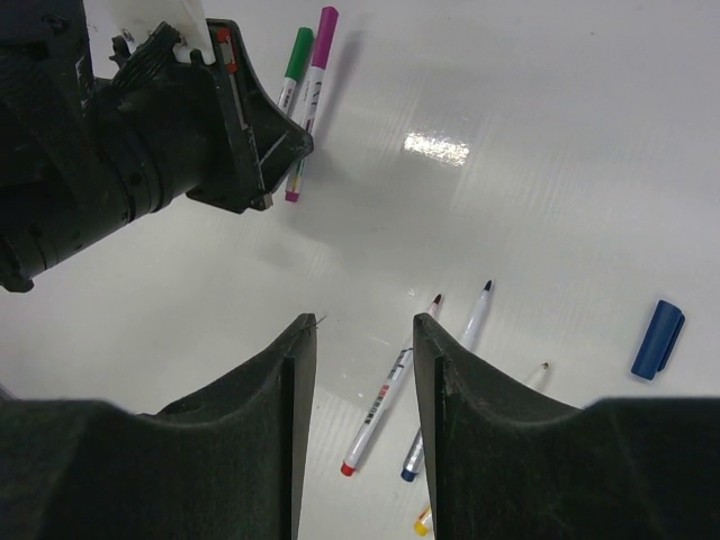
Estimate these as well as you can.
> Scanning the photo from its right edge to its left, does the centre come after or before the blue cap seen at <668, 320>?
after
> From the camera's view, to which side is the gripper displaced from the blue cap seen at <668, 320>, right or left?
left
